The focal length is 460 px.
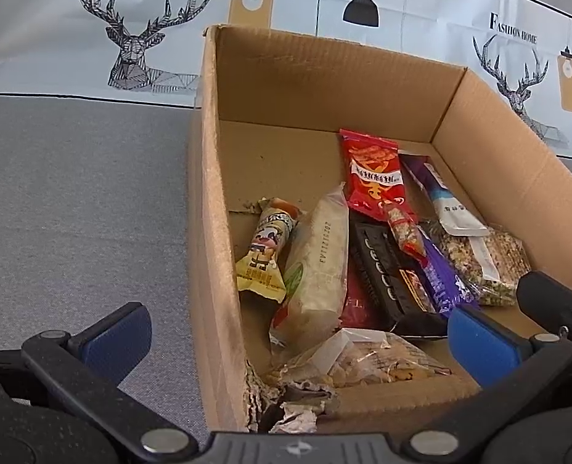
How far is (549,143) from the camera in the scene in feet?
2.206

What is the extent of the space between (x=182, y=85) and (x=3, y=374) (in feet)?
1.643

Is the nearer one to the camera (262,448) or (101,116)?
(262,448)

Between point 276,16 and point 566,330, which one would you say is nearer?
point 566,330

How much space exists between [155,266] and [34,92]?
294 mm

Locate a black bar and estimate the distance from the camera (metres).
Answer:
(386,273), 0.307 metres

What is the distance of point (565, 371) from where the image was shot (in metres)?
0.078

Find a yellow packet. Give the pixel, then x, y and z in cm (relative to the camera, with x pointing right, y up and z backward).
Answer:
(263, 258), at (-1.4, -1.6, -28.5)

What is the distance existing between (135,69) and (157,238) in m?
0.291

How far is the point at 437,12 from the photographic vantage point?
2.103 feet

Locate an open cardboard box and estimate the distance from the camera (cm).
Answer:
(519, 156), 37.8 cm

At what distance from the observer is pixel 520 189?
37.8 cm

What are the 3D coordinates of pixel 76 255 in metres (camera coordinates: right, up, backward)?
(-0.159, -0.020, -0.323)

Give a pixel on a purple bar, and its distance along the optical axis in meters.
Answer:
(442, 273), 0.320 meters

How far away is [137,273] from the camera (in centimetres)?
32.9

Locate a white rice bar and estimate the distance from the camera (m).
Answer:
(318,273), 0.278 m

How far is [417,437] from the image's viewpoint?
2.48 inches

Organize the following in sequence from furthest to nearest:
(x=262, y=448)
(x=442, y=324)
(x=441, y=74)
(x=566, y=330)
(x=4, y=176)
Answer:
(x=441, y=74) > (x=4, y=176) > (x=442, y=324) > (x=566, y=330) > (x=262, y=448)

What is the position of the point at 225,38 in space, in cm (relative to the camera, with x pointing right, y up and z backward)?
(-5.5, 17.3, -38.3)

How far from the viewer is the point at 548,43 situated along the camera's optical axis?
705mm

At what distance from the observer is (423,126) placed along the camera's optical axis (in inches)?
19.38

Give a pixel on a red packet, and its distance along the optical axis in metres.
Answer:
(374, 175), 0.422 metres

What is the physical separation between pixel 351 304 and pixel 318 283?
0.142 ft
